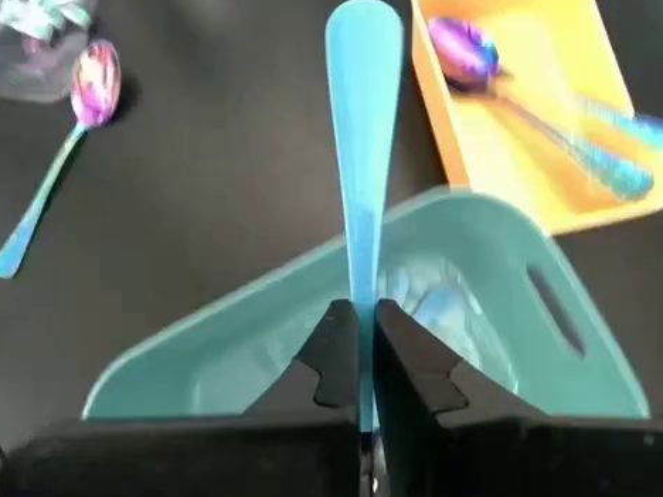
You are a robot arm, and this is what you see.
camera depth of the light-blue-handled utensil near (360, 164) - 11.5 centimeters.
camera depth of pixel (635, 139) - 34.0 centimeters.
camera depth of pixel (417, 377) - 7.0 centimeters.
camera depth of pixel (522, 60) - 39.4 centimeters.
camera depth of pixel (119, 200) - 38.5 centimeters.
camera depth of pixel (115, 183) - 38.7 centimeters.
